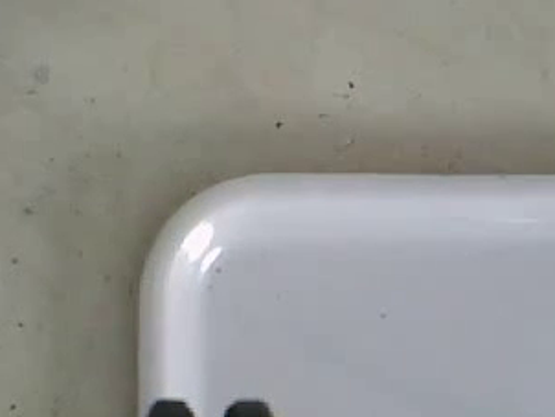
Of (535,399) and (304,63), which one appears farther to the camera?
(535,399)

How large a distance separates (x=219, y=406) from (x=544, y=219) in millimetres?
104

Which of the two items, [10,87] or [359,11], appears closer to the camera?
[10,87]

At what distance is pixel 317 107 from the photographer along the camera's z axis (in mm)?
237

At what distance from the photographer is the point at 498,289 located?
254 millimetres

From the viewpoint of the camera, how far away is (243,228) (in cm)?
22.4

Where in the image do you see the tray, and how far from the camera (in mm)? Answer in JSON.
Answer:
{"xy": [177, 263], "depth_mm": 216}

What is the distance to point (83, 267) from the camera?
0.216m

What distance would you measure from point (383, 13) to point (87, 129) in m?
0.085

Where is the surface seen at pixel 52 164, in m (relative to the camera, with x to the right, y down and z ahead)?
(-0.054, -0.011, 0.213)

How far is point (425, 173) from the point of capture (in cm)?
24.7

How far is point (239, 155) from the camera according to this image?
22.9 centimetres

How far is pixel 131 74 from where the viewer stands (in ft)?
0.722

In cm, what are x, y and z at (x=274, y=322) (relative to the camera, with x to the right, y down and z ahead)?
(-0.1, 2.9, 23.1)

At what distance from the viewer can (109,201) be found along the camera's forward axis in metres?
0.218

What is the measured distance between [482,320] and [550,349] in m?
0.024

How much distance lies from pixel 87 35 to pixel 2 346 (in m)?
0.077
